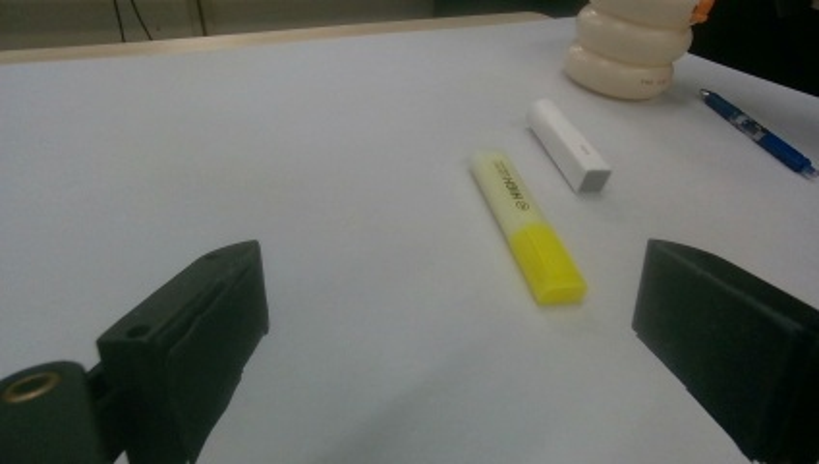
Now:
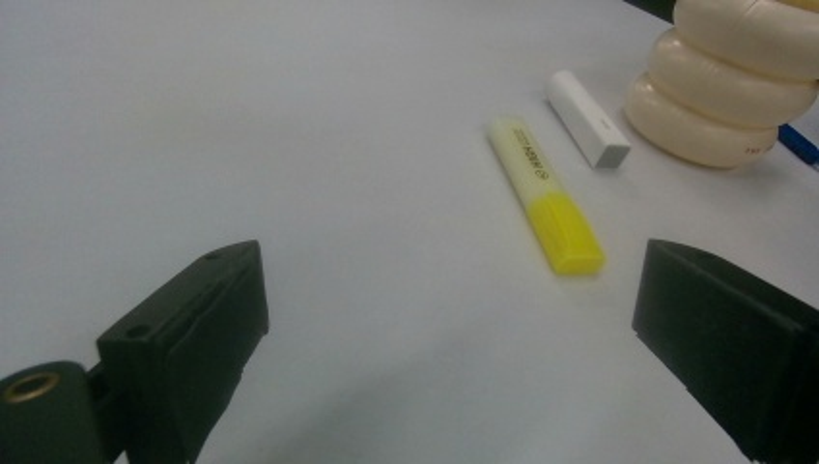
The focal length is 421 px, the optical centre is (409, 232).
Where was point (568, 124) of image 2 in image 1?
[550, 151]
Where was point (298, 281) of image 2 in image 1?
[284, 330]
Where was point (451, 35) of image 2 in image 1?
[433, 71]
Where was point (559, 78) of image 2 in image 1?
[539, 105]
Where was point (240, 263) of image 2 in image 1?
on the gripper
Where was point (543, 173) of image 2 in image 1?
[524, 203]
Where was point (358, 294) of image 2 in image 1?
[342, 339]
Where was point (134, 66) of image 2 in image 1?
[128, 128]
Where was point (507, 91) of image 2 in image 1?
[489, 123]
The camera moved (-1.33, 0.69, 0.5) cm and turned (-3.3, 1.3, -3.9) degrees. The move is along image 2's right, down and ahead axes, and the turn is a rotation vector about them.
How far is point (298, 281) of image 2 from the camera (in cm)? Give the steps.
In image 1: (284, 330)
Lens distortion: small
With the camera's turn undone = (284, 330) rotated by (3.3, -1.3, 3.9) degrees = (269, 296)
Disparity in x = 269 - 298 = -29 px
Pixels from centre = 269 - 409 = -140 px
Depth = (focal length * move right - pixels from centre * move ahead) / disparity = (421 * (-1.33) - (-140) * 0.5) / (-29) = (-559.93 - (-70)) / (-29) = -489.93 / (-29) = 16.9 cm
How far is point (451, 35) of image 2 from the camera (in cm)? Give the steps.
In image 1: (433, 71)
Lens distortion: small
With the camera's turn undone = (433, 71) rotated by (3.3, -1.3, 3.9) degrees = (436, 45)
Disparity in x = 436 - 451 = -15 px
Pixels from centre = 436 - 409 = 27 px
Depth = (focal length * move right - pixels from centre * move ahead) / disparity = (421 * (-1.33) - 27 * 0.5) / (-15) = (-559.93 - 13.5) / (-15) = -573.43 / (-15) = 38.2 cm
